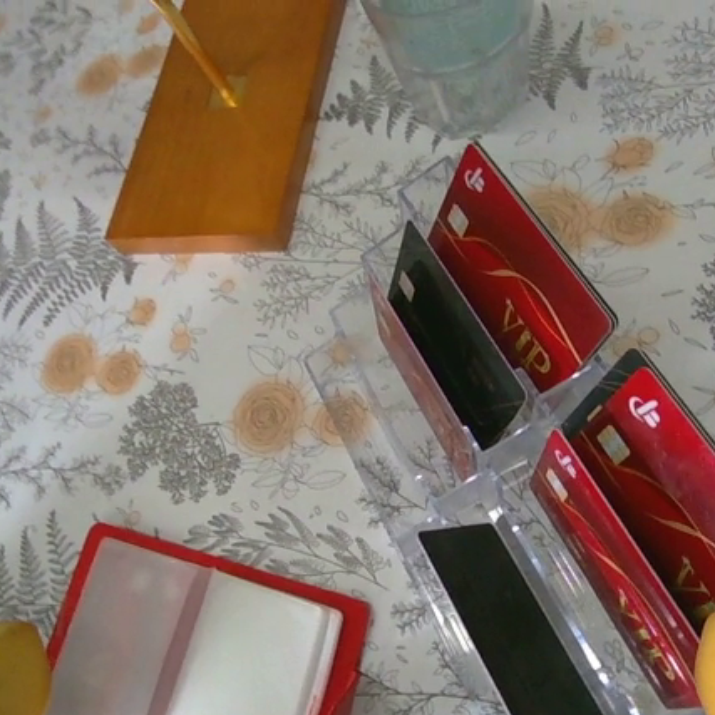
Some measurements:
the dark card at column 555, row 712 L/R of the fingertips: Right
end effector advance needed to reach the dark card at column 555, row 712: 0.082 m
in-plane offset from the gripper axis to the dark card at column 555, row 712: Right by 0.063 m, down by 0.114 m
